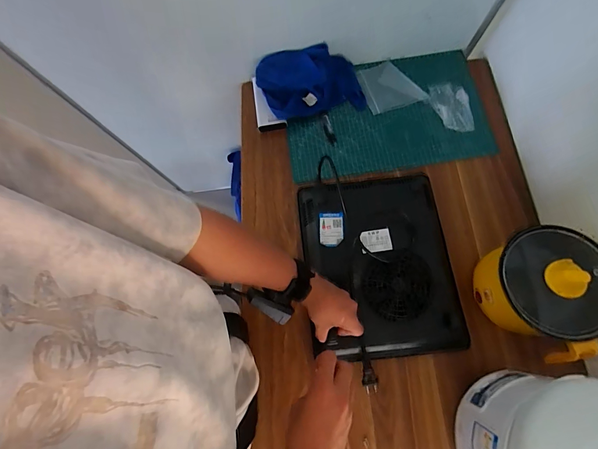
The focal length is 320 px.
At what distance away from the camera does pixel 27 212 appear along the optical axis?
0.187 meters

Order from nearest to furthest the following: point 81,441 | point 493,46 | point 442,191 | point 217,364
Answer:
point 81,441, point 217,364, point 442,191, point 493,46

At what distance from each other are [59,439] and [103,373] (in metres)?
0.038

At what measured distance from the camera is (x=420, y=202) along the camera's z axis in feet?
1.959

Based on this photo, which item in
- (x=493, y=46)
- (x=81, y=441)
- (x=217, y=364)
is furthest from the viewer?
(x=493, y=46)

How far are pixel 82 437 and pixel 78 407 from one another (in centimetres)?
2.1

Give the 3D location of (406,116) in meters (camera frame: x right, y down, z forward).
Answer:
(0.248, -0.249, 0.741)

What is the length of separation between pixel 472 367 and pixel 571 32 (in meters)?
0.736

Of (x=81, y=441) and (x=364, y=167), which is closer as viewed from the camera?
(x=81, y=441)

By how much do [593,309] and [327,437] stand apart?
0.487 m

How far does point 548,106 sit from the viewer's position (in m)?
0.723

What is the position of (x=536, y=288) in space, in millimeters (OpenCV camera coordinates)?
(416, 112, 567)

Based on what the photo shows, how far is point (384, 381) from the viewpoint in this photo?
58.6 centimetres

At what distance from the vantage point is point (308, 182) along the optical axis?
69.5 cm

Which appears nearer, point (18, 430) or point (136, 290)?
point (18, 430)

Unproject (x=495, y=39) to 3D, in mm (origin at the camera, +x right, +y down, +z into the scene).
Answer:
(469, -440, 769)

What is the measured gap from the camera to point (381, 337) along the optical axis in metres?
0.564

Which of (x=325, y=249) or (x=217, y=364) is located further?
(x=325, y=249)

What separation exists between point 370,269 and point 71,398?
47.6 centimetres

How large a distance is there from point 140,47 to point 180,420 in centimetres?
88.9

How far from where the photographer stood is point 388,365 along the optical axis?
58.7 cm

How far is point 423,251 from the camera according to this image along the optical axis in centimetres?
59.0

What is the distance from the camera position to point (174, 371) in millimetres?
269
